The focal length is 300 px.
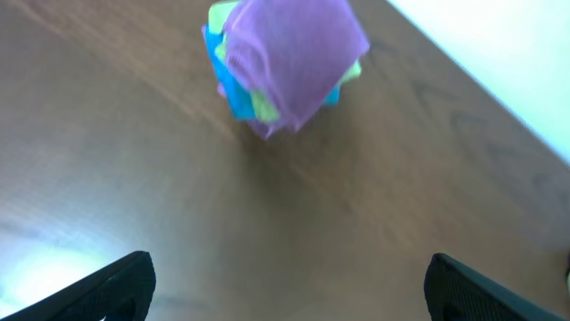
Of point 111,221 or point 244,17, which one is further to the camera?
point 111,221

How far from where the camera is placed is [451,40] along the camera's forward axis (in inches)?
20.57

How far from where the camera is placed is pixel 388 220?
0.444 m

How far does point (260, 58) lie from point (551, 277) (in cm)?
69.2

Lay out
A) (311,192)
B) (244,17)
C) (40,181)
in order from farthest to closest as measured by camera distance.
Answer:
(311,192)
(40,181)
(244,17)

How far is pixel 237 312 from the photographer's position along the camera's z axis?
35.1 centimetres

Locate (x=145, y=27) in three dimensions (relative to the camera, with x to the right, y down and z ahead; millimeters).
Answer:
(-166, -158, 353)

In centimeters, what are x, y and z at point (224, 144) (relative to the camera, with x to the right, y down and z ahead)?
(-7.5, -2.0, 36.9)

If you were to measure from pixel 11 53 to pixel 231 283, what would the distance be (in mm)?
338

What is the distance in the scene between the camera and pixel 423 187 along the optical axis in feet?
1.563

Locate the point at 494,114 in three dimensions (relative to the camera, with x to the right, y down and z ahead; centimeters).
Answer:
(40.2, -8.8, 56.2)

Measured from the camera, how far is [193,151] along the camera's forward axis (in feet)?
1.165

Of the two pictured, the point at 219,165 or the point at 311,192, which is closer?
the point at 219,165

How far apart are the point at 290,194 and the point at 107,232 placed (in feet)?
0.703

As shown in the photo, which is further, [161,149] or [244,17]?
[161,149]

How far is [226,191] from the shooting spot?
363 mm

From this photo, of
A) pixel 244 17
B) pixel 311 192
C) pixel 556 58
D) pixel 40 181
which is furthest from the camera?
pixel 556 58

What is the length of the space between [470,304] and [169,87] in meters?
0.358

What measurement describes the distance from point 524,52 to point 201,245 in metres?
0.590

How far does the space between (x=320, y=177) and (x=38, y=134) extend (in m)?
0.324

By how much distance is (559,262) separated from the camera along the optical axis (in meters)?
0.578

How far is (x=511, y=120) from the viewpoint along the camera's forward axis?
0.578m

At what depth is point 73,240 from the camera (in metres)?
0.302
